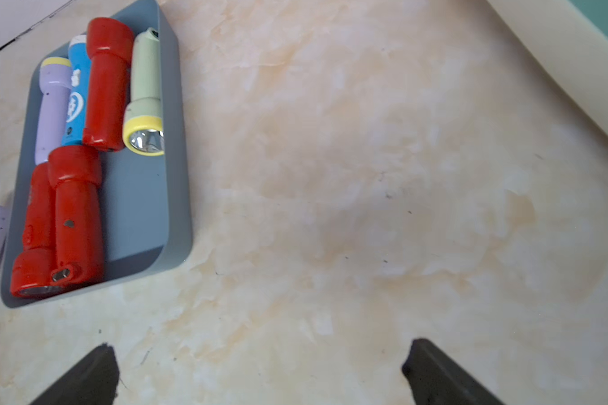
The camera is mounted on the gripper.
| the red flashlight at x=110, y=36 offset from gripper (L/R) | left 15.9 cm |
| TCP approach distance the red flashlight at x=110, y=36 | 27.5 cm |
| gripper lateral delta to the grey-blue tray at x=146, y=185 | left 11.8 cm |
| wrist cam up-down from the gripper axis to the red flashlight at x=110, y=36 | up 8.4 cm |
